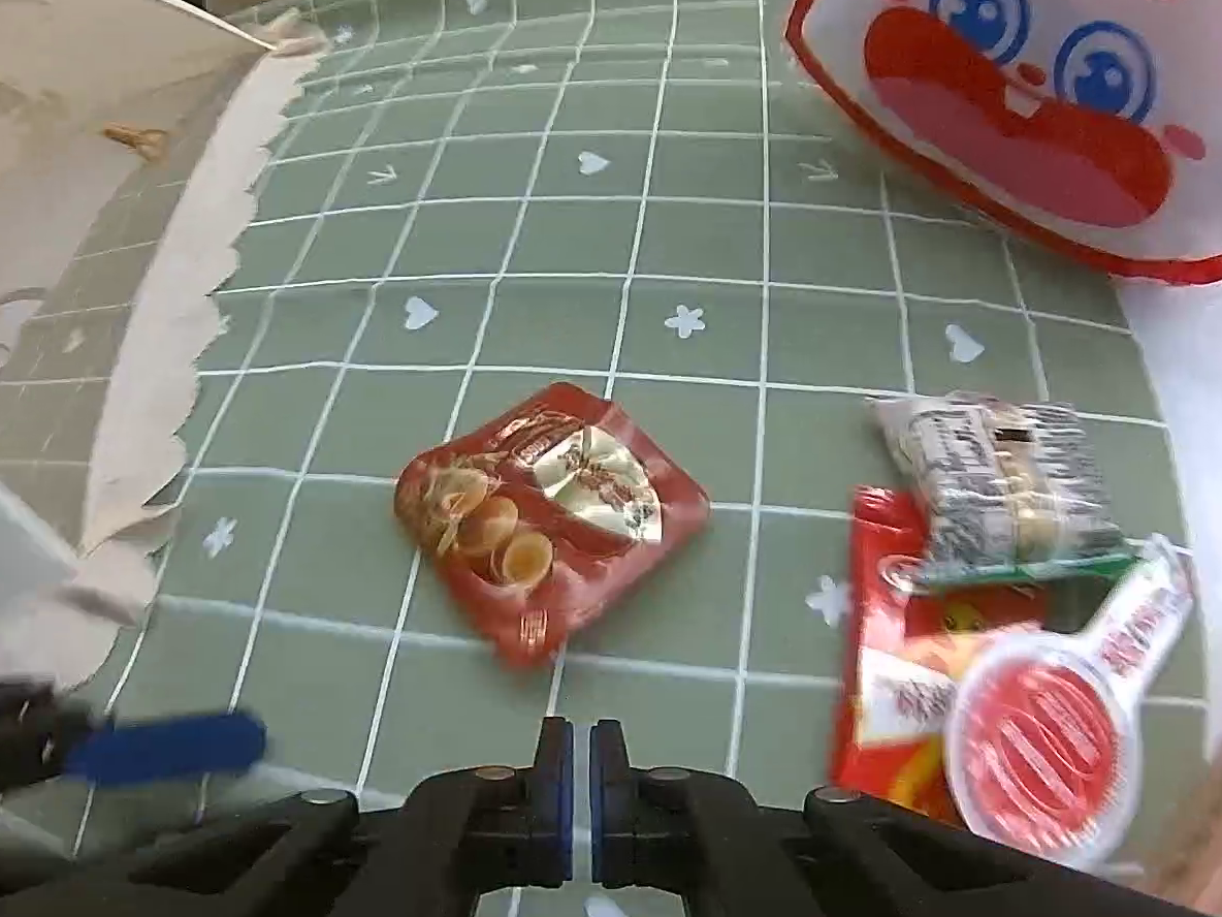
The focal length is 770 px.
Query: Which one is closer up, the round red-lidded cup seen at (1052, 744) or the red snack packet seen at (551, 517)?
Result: The round red-lidded cup.
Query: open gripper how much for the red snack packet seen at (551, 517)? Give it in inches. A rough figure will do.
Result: Roughly 3 in.
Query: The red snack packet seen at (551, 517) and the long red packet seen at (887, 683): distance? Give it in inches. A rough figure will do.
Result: Roughly 4 in.
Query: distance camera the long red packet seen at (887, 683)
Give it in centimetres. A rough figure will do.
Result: Roughly 18 cm.
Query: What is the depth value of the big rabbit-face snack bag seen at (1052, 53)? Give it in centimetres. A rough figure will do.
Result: Roughly 18 cm.
